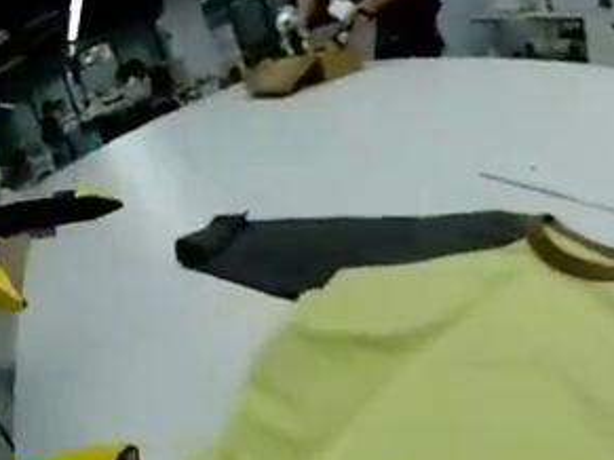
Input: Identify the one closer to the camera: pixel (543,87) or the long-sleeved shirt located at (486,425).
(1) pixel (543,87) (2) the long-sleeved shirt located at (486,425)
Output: 2
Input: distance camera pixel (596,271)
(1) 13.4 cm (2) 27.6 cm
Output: 2
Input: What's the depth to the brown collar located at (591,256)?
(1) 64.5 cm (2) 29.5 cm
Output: 2
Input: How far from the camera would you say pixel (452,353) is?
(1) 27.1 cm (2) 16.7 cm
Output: 1
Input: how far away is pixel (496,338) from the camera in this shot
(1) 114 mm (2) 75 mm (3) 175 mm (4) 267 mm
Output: 4
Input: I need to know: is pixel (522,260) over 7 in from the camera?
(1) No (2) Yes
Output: 2
